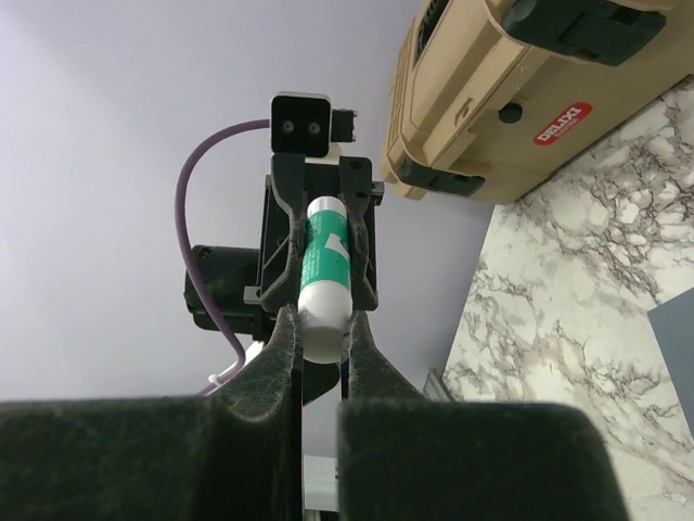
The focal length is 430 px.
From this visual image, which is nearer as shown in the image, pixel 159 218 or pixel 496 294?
pixel 496 294

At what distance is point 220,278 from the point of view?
32.3 cm

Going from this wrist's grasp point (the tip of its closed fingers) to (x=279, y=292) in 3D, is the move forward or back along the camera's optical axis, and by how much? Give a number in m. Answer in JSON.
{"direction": "forward", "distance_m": 0.070}

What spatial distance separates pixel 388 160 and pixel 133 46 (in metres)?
0.438

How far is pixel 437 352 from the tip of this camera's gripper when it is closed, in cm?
72.3

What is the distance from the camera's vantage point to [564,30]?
0.317m

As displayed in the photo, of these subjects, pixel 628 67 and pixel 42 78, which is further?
pixel 42 78

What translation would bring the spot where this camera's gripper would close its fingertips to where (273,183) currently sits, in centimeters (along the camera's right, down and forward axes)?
(-4.0, -6.7, 10.4)

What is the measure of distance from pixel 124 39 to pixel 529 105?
600 mm

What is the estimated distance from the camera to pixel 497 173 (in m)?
0.557

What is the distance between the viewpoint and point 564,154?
516 millimetres

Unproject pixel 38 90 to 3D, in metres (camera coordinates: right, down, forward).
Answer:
(-0.483, -0.267, 0.649)

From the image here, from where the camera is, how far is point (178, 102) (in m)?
0.676

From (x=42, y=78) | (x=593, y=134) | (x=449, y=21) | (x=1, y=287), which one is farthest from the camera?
(x=1, y=287)

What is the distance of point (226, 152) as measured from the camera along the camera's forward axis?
702 mm

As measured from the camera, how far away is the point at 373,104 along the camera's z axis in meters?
0.708

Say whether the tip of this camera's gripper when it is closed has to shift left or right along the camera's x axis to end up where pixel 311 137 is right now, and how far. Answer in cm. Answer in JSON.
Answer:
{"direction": "left", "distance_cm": 2.2}

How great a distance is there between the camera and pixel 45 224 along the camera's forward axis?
0.702m

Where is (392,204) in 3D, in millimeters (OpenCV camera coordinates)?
(73, -104, 751)

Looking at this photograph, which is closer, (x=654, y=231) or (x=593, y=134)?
(x=654, y=231)

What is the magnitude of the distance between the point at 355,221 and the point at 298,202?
4.9cm

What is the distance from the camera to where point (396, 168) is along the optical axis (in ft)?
1.869

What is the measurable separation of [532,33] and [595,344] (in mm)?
310

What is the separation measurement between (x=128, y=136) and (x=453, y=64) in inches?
20.98

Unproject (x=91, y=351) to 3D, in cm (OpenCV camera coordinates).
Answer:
(-47.1, 15.9, 76.7)

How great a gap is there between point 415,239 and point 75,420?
2.471ft

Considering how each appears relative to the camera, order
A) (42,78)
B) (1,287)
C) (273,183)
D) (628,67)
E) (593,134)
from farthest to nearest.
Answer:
(1,287) > (42,78) > (593,134) > (628,67) > (273,183)
